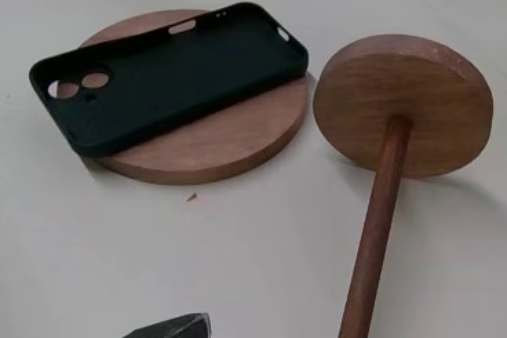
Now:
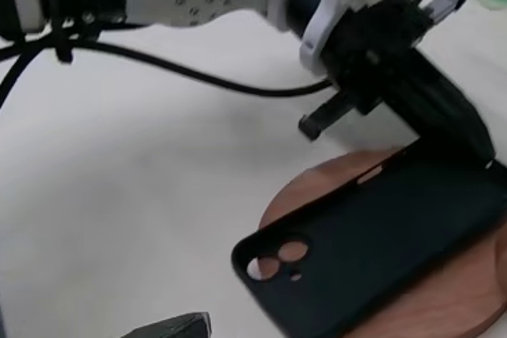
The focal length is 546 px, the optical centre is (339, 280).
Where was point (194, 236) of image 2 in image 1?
[5, 62]
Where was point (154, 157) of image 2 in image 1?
out of view
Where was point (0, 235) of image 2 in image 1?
out of view
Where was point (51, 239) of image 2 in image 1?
out of view
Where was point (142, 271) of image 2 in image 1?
out of view
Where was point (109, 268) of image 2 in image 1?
out of view
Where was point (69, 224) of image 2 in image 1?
out of view
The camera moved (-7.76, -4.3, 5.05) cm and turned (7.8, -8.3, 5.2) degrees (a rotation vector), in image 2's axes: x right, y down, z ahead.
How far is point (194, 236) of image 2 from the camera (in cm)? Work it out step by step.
Match in image 1: (5, 62)
Lens distortion: too large to triangulate
Depth by eye ≈ 31.6 cm
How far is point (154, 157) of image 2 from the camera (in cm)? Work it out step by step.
Match in image 1: out of view, so can't triangulate
Depth by eye ≈ 36.4 cm
